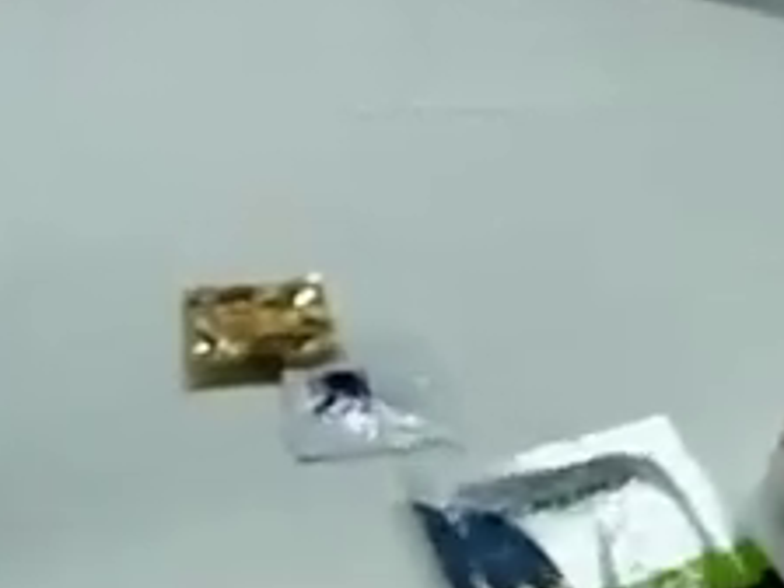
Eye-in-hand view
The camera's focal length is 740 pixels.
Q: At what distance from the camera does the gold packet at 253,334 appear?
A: 30.4 cm
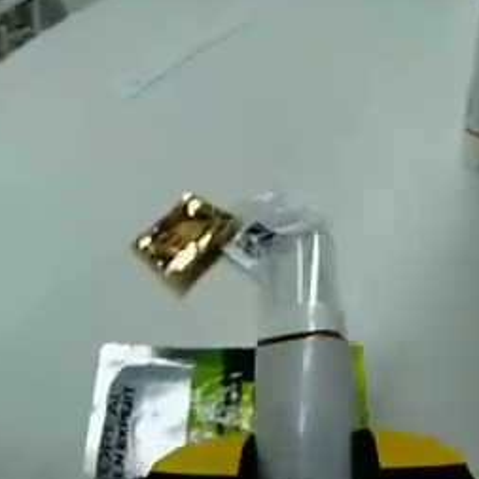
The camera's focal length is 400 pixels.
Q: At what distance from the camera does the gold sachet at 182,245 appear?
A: 27.9 cm
